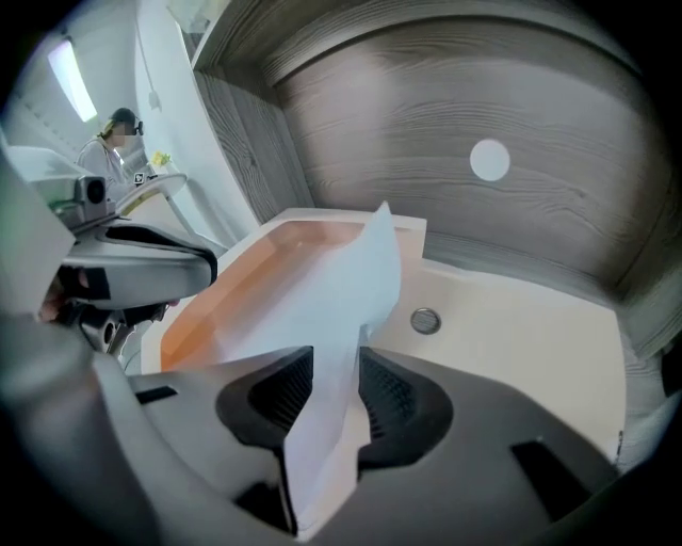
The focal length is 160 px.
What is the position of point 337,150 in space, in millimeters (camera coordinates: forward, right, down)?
(223, -4, -192)

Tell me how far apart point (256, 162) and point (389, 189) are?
0.699ft

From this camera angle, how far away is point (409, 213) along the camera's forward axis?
9.20 inches

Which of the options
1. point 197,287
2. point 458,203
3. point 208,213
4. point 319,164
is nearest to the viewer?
point 197,287

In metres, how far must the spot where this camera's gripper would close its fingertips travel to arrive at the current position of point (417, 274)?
0.137

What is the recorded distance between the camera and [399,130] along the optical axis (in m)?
0.158

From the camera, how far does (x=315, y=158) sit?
0.252 metres

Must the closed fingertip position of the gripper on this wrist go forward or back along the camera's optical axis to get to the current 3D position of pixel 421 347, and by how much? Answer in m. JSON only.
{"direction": "forward", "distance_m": 0.025}

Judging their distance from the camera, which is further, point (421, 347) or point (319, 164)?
point (319, 164)

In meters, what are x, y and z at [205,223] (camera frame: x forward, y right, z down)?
(1.175, -1.212, -0.427)

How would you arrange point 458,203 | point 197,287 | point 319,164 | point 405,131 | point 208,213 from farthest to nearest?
point 208,213 > point 319,164 > point 458,203 > point 405,131 > point 197,287

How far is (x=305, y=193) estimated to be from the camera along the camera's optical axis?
1.001ft

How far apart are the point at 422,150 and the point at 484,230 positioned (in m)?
0.138

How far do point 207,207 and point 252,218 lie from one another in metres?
1.013

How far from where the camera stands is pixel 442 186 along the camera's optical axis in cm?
17.7

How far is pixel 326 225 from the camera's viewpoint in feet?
0.696

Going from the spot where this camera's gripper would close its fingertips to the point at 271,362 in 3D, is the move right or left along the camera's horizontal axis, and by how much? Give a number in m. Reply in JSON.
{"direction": "left", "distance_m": 0.030}

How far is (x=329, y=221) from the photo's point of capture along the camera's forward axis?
8.01 inches

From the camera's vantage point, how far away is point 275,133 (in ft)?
0.703

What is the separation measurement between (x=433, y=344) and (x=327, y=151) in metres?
0.305

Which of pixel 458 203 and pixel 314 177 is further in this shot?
pixel 314 177

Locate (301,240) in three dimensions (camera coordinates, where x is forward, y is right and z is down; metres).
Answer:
(0.253, -0.062, -0.049)

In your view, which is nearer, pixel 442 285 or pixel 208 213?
pixel 442 285

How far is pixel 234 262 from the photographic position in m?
0.196

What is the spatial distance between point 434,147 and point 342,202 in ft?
0.588

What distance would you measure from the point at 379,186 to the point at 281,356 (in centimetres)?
25.2

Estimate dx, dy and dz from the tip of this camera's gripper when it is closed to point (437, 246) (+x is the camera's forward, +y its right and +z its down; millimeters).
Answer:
(102, 147, -87)
